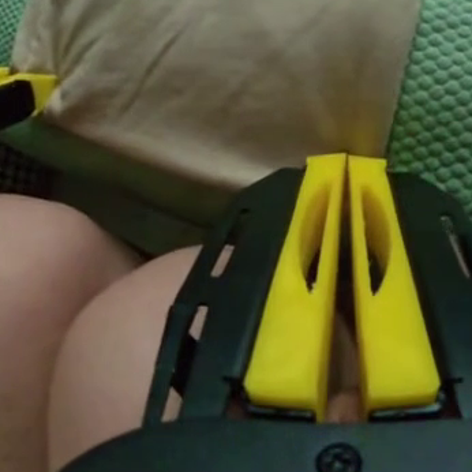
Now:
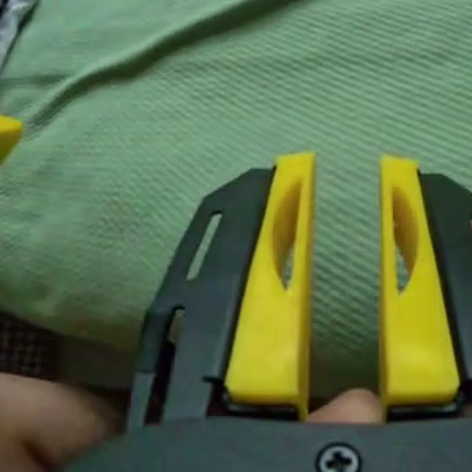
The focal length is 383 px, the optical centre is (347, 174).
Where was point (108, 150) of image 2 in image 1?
out of view
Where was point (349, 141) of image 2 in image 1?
out of view
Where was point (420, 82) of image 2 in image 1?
out of view
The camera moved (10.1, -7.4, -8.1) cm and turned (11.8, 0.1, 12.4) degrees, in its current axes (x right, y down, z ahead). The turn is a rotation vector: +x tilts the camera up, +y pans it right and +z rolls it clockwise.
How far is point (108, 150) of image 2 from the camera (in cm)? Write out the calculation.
Match in image 1: out of view, so can't triangulate
Depth ~ 31.2 cm
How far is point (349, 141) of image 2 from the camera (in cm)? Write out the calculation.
Match in image 1: out of view, so can't triangulate
Depth ~ 28.9 cm
